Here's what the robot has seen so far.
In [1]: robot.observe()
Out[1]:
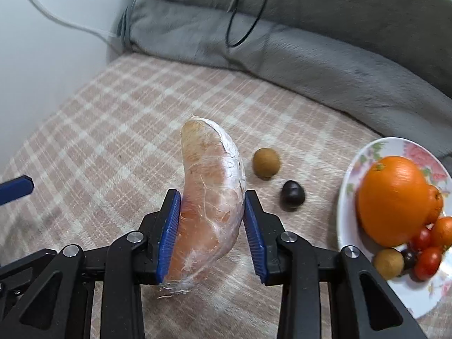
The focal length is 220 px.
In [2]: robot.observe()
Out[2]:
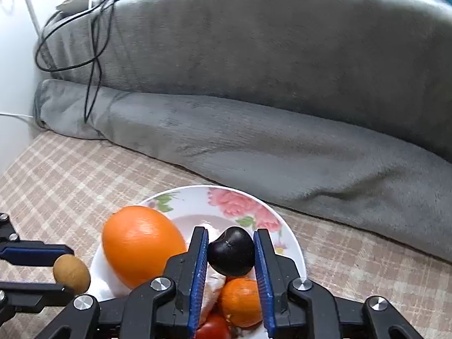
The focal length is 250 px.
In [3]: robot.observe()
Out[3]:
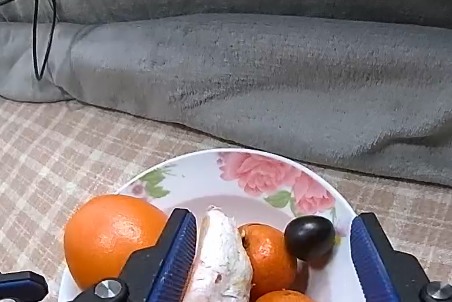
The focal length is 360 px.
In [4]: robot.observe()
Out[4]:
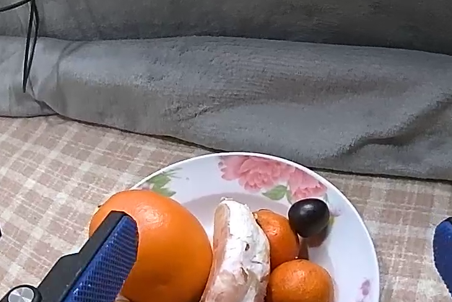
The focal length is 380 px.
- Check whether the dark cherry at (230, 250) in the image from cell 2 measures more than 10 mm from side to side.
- Yes.
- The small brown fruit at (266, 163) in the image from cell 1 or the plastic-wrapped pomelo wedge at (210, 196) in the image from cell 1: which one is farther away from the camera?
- The small brown fruit is the farther one.
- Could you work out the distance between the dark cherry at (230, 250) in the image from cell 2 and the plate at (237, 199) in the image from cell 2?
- That's roughly 119 mm.
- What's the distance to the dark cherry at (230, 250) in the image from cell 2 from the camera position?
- Roughly 109 mm from the viewpoint.
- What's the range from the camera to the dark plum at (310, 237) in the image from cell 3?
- That's 163 mm.
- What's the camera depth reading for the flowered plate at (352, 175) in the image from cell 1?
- About 150 mm.
